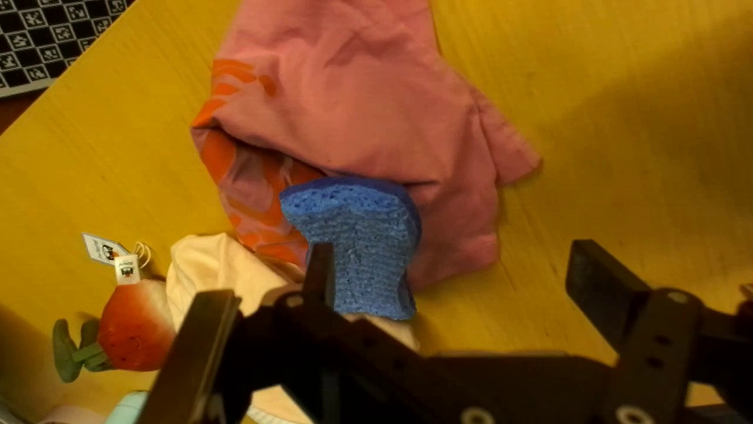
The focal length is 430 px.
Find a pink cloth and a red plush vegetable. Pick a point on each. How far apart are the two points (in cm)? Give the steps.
Pink cloth: at (369, 111), depth ~ 22.5 cm
Red plush vegetable: at (137, 330), depth ~ 36.4 cm
Offset in the image plane ~ 25.0 cm
Depth offset = 36.4 - 22.5 = 13.9 cm
Distance = sqrt(offset in the image plane**2 + depth offset**2) = sqrt(25.0**2 + 13.9**2) = 28.6 cm
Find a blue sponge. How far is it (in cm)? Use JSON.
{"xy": [354, 212], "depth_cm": 21.2}
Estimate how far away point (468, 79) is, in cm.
24.5
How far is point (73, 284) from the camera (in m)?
0.452
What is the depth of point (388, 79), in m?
0.229
